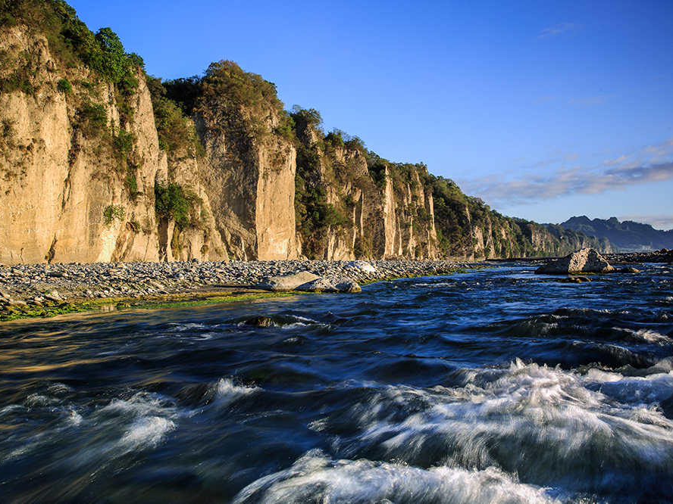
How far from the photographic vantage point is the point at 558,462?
3.05 meters

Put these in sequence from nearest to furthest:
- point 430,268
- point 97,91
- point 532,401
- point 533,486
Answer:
1. point 533,486
2. point 532,401
3. point 97,91
4. point 430,268

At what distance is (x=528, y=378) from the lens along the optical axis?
15.8ft

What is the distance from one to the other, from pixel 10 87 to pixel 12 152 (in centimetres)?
283

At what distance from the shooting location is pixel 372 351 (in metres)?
6.52

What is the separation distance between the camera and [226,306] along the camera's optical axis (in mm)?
11615

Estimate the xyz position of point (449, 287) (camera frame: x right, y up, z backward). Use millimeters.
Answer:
(5220, -1636, -19108)

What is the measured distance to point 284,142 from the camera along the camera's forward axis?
120 feet

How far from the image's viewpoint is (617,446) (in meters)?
3.22

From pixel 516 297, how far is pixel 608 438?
11.5 meters

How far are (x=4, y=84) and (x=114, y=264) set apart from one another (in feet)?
28.5

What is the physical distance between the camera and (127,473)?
3.03 meters

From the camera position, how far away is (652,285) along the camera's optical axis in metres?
16.0

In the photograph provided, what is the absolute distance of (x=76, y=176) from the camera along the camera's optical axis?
2022cm

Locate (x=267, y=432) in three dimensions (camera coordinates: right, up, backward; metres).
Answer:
(-0.61, -1.61, -3.66)

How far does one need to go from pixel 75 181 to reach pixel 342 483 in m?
22.1

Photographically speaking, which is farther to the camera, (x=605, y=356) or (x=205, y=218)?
(x=205, y=218)

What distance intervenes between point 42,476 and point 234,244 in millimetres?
29414

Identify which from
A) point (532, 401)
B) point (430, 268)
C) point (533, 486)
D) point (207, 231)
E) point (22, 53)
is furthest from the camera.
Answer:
point (430, 268)

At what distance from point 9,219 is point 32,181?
6.74 ft

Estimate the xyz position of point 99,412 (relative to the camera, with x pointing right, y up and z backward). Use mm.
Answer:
(-2369, -1610, -4096)

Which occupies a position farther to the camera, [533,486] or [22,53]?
[22,53]

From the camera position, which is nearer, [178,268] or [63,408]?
[63,408]
